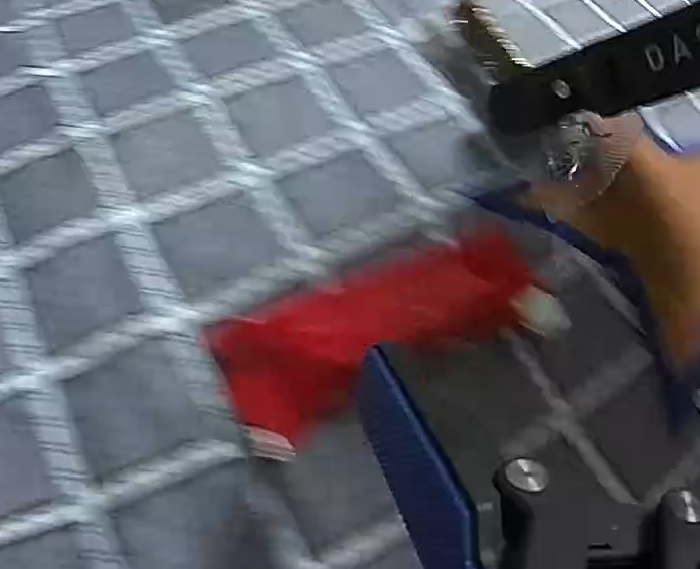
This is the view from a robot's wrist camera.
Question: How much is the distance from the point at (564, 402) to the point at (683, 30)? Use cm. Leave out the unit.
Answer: 10.5

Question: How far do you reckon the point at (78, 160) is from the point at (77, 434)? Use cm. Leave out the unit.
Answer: 9.3

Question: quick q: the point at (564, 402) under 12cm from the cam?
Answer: no

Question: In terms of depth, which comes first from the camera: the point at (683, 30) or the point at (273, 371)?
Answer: point at (683, 30)

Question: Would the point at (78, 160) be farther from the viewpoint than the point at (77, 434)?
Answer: yes

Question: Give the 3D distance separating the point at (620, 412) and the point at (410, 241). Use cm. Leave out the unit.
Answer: 8.6

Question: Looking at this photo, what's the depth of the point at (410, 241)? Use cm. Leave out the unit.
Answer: 19.1

